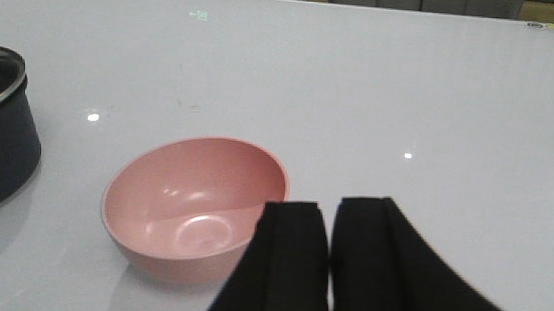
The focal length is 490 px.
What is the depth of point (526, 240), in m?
0.417
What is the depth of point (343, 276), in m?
0.086
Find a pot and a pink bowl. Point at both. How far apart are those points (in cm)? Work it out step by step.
Pot: at (19, 145), depth ~ 43.2 cm
Pink bowl: at (182, 208), depth ~ 41.4 cm
Offset across the image ~ 15.4 cm
Depth offset = 43.2 - 41.4 = 1.8 cm
Total distance = sqrt(offset across the image**2 + depth offset**2) = sqrt(15.4**2 + 1.8**2) = 15.5 cm
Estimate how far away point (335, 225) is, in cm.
10.0
